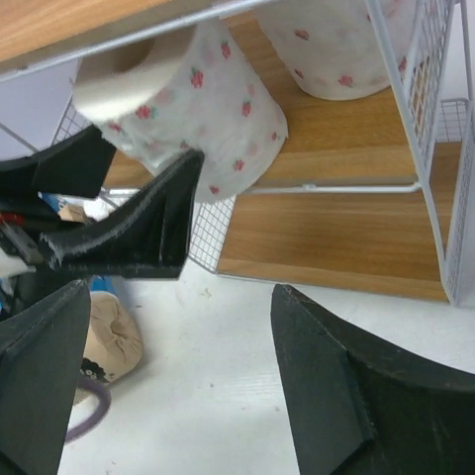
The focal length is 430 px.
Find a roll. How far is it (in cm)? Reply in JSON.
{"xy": [171, 94], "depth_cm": 24.3}
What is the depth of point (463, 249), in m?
0.451
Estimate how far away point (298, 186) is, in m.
0.309
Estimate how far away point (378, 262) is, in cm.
48.6
